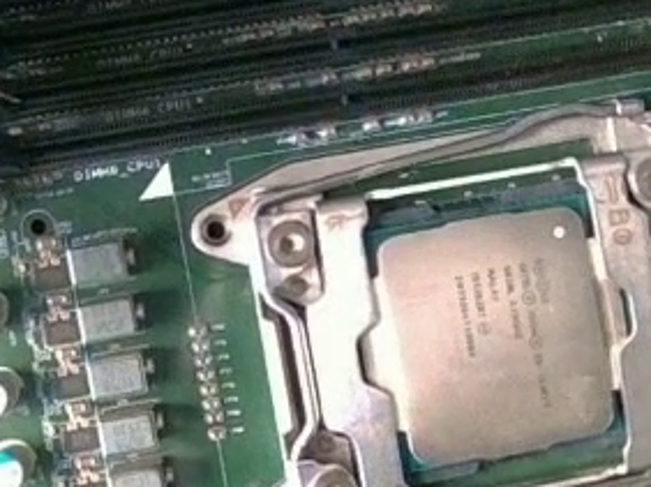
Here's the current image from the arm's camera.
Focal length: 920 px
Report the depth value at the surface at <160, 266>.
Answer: 16.9 centimeters.
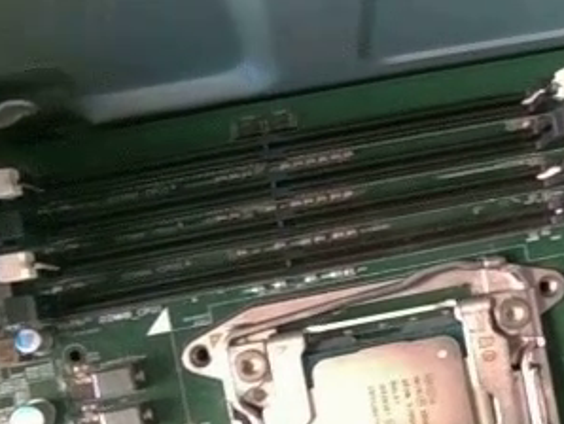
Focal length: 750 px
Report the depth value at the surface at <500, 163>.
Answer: 19.7 centimeters.
